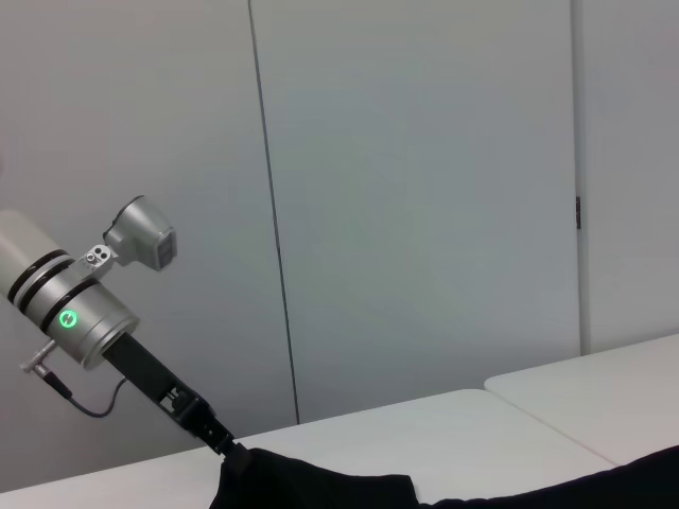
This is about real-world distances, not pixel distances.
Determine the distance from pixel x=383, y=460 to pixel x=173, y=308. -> ~38.2 centimetres
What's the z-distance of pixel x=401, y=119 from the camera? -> ~80.5 centimetres
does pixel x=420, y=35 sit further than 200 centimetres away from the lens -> No
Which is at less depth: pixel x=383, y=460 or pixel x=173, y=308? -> Pixel x=383, y=460
